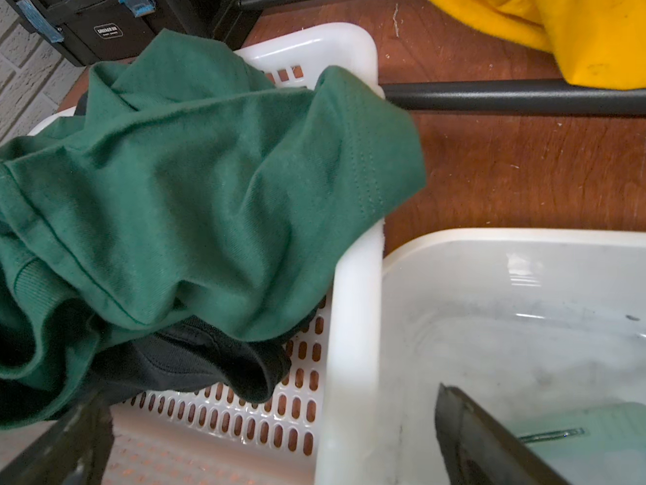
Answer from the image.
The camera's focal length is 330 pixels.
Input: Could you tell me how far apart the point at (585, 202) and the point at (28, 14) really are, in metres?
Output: 0.786 metres
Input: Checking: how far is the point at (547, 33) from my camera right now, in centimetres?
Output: 20.5 centimetres
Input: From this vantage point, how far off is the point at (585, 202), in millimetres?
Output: 215 millimetres
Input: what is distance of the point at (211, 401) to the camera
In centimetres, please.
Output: 22.1 centimetres
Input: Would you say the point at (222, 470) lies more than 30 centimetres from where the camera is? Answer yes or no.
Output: No
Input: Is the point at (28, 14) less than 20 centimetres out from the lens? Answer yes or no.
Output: No
